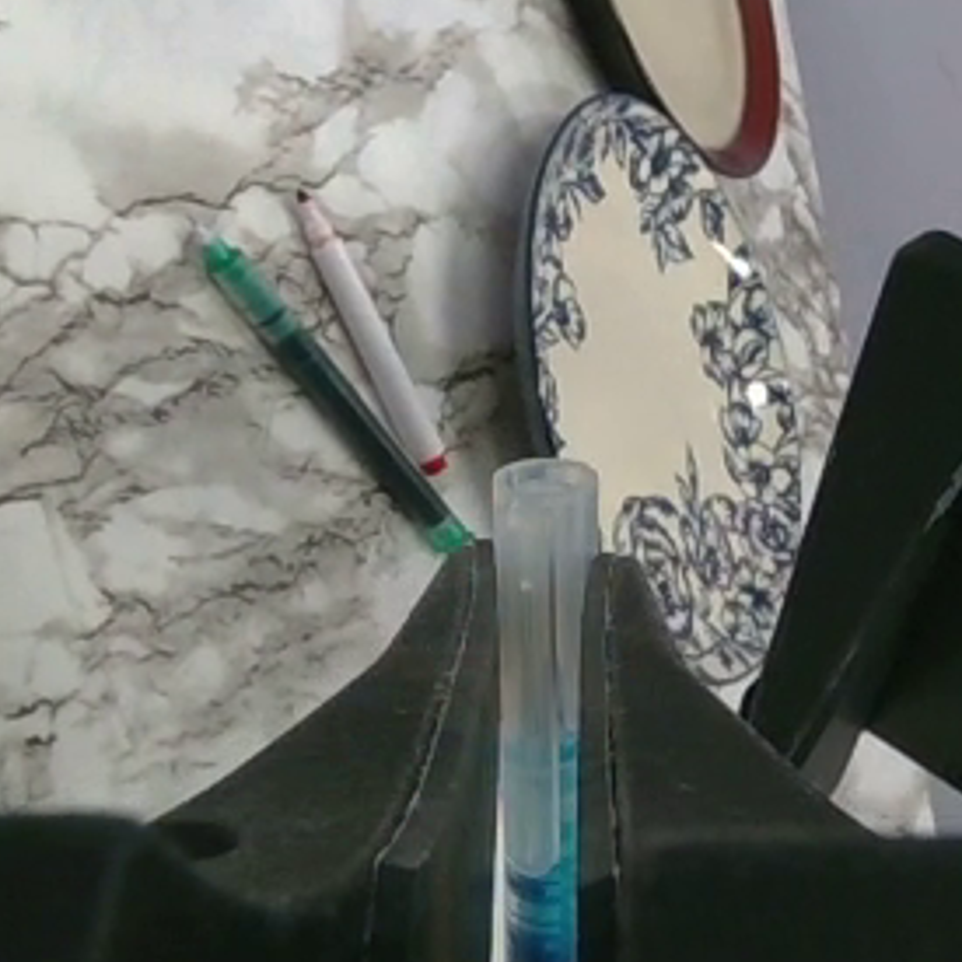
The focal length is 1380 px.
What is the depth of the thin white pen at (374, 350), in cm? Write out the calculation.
Real span ~ 8.4 cm
Edges: (298, 192), (434, 472)
Span in the image = sqrt((434 - 298)**2 + (472 - 192)**2) = 311 px
Distance = focal length * real span / span in the image = 1380 * 8.4 / 311 = 37.3 cm
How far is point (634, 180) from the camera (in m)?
0.524
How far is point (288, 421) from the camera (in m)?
0.342
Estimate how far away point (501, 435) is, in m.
0.430
